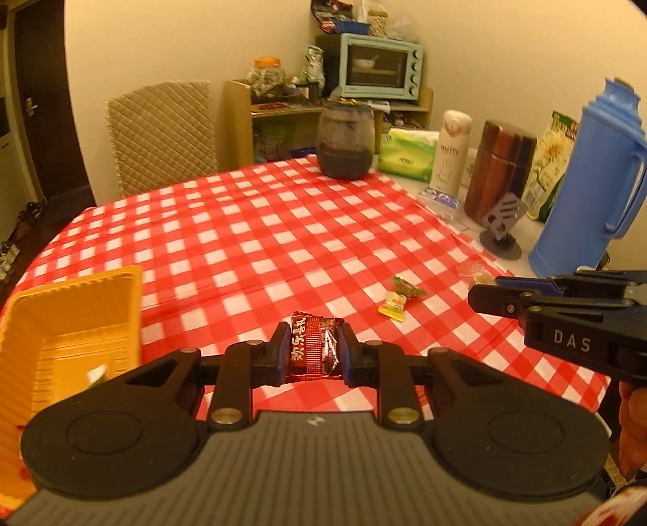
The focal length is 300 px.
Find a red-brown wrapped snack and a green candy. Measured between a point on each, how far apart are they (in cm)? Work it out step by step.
Red-brown wrapped snack: at (313, 348), depth ≈ 13.6 cm
Green candy: at (409, 288), depth ≈ 35.9 cm
Difference in the image plane ≈ 11.7 cm
Depth difference = 35.9 − 13.6 = 22.3 cm
Straight-line distance = √(difference in the image plane² + depth difference²) = √(11.7² + 22.3²) = 25.2 cm
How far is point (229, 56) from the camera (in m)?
1.110
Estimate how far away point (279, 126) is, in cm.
138.3
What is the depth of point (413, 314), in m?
0.347
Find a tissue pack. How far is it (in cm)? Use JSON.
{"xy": [407, 156], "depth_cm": 65.5}
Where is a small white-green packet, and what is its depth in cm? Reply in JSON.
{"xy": [96, 374], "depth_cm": 22.2}
